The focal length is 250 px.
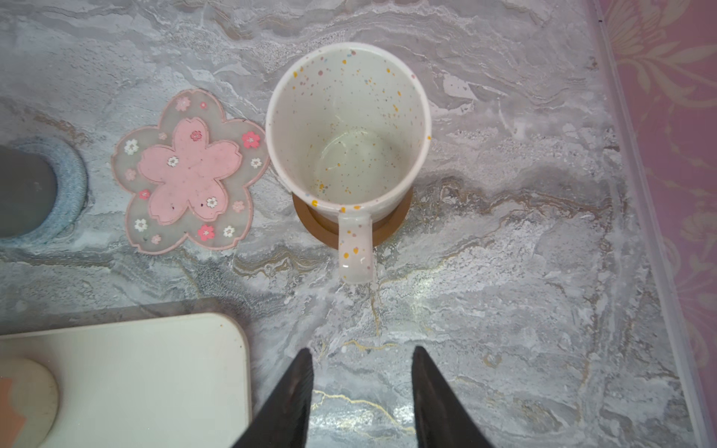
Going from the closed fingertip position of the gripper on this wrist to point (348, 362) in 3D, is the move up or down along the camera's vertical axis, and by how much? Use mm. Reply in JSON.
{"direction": "down", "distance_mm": 65}

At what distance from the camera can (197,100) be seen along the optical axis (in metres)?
0.25

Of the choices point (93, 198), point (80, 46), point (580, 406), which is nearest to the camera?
point (580, 406)

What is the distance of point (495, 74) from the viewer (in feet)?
0.81

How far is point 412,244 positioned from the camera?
22.7 cm

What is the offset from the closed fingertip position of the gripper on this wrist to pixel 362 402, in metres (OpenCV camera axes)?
(0.002, 0.093, 0.116)

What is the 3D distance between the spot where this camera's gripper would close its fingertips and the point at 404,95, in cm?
13.4

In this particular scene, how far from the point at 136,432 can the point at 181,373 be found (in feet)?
0.18

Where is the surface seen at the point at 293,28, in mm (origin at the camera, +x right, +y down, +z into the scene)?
(-70, -186, 263)

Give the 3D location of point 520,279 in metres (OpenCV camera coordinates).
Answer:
(0.139, 0.050, 0.220)

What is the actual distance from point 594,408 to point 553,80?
0.27 metres

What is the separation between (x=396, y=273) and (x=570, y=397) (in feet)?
0.55

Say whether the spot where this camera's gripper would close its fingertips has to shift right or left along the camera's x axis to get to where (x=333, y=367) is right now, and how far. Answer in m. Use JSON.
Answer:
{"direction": "left", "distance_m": 0.022}

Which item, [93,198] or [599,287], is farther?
[93,198]

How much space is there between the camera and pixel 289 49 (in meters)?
0.26

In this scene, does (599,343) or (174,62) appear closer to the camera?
(599,343)

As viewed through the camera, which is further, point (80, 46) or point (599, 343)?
point (80, 46)

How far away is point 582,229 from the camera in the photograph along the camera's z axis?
0.22m

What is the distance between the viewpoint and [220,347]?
0.22 m

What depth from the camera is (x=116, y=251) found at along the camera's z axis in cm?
23.5

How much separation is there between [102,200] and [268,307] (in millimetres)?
192

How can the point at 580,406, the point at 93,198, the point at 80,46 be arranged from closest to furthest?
the point at 580,406 → the point at 93,198 → the point at 80,46

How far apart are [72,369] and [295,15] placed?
1.224 feet

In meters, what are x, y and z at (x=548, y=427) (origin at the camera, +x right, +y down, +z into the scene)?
(0.152, 0.158, 0.203)

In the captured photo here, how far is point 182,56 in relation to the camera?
262mm

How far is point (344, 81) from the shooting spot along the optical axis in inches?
6.41

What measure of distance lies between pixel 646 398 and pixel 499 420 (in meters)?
0.12
